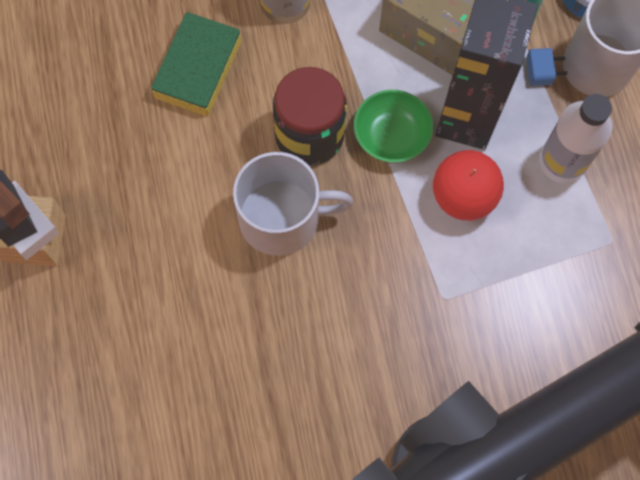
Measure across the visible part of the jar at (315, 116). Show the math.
Physical span: about 7.7 cm
Edges: (273, 116), (345, 116)
Apparent span = 345 - 273 = 72 px
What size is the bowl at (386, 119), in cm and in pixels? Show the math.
Physical span: about 8.7 cm
Edges: (366, 98), (419, 152)
Apparent span = sqrt((419 - 366)^2 + (152 - 98)^2) = 76 px
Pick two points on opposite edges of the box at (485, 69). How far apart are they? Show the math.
Physical span: about 6.0 cm
Edges: (456, 61), (515, 79)
Apparent span = sqrt((515 - 456)^2 + (79 - 61)^2) = 62 px
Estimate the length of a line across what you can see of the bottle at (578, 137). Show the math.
Physical span: about 5.3 cm
Edges: (556, 123), (599, 151)
Apparent span = sqrt((599 - 556)^2 + (151 - 123)^2) = 51 px
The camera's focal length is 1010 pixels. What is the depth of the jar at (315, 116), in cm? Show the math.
Depth = focal length * physical span / apparent span = 1010 * 7.7 / 72 = 108.0 cm
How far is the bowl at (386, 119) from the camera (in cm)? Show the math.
Depth = focal length * physical span / apparent span = 1010 * 8.7 / 76 = 115.6 cm
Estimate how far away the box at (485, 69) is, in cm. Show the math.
Depth = focal length * physical span / apparent span = 1010 * 6.0 / 62 = 97.7 cm
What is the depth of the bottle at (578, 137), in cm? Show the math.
Depth = focal length * physical span / apparent span = 1010 * 5.3 / 51 = 105.0 cm
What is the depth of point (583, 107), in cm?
102.3
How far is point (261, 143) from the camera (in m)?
1.16
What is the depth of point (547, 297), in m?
1.11
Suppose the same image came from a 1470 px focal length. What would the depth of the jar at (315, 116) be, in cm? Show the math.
Depth = focal length * physical span / apparent span = 1470 * 7.7 / 72 = 157.2 cm
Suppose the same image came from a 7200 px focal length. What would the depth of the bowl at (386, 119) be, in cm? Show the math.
Depth = focal length * physical span / apparent span = 7200 * 8.7 / 76 = 824.2 cm
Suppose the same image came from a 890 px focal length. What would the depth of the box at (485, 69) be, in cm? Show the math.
Depth = focal length * physical span / apparent span = 890 * 6.0 / 62 = 86.1 cm
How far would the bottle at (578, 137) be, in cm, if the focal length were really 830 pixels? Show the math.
Depth = focal length * physical span / apparent span = 830 * 5.3 / 51 = 86.3 cm
